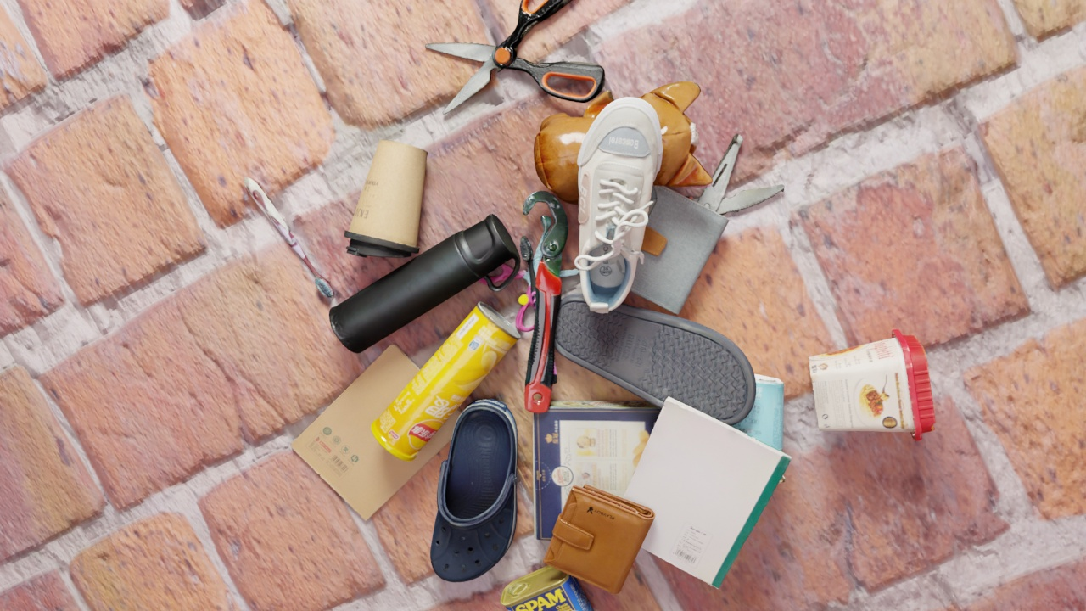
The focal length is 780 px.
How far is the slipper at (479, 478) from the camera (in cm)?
99.4
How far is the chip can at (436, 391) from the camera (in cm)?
97.9
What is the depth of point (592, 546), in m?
0.944
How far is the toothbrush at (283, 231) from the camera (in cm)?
100.6
